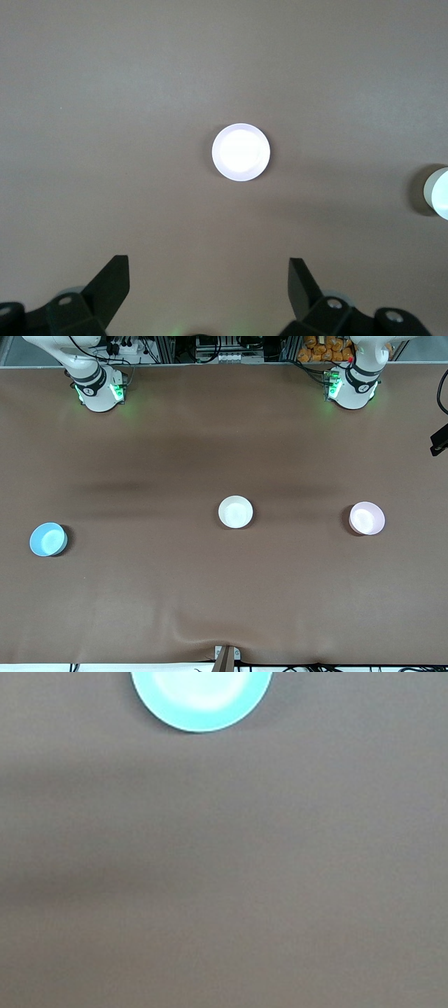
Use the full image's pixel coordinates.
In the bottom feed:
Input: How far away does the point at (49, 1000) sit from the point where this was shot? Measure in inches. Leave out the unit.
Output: 25
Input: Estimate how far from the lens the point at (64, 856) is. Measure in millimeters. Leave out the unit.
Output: 586
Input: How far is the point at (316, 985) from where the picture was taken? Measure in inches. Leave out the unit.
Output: 25
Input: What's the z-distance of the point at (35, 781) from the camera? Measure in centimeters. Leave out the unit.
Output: 56
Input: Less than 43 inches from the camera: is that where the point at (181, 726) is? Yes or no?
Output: yes
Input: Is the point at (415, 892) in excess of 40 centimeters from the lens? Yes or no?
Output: yes
